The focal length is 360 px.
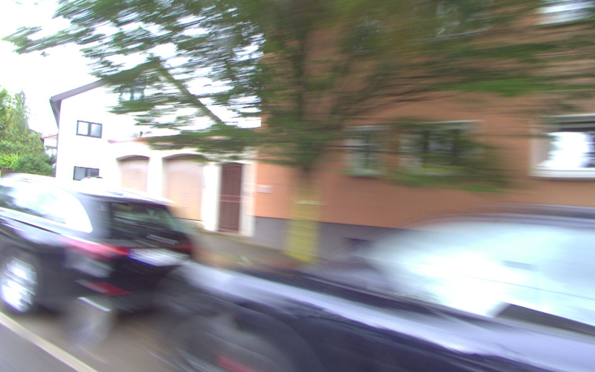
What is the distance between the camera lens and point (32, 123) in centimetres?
4800

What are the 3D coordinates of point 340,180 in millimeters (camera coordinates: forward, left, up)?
(8989, -1082, 118)

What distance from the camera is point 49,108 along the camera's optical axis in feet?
72.5

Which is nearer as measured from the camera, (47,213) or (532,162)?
(47,213)

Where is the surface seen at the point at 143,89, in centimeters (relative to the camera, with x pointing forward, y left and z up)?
(662, 281, 170)

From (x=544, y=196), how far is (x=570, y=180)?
0.50 meters

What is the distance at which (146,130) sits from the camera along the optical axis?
632 centimetres

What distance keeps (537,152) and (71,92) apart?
924 inches

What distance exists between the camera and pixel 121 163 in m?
14.5

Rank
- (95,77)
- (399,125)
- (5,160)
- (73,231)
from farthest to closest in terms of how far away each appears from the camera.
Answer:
(5,160)
(95,77)
(399,125)
(73,231)

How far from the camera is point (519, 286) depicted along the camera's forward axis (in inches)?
116

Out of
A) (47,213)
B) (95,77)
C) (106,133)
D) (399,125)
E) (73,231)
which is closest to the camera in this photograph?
(73,231)

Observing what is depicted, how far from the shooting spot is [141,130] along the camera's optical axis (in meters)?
6.25

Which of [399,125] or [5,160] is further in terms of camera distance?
[5,160]

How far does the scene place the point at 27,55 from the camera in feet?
16.1

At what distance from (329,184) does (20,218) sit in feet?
21.2

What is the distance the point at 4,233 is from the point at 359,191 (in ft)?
22.2

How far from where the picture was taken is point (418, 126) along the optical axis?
499cm

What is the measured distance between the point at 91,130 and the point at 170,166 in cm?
1267

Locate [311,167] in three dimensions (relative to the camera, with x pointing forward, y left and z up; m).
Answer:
(5.36, -0.21, 0.26)

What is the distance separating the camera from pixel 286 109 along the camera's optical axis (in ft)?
16.2

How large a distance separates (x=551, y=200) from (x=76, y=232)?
25.8ft

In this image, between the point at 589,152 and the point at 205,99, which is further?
the point at 589,152
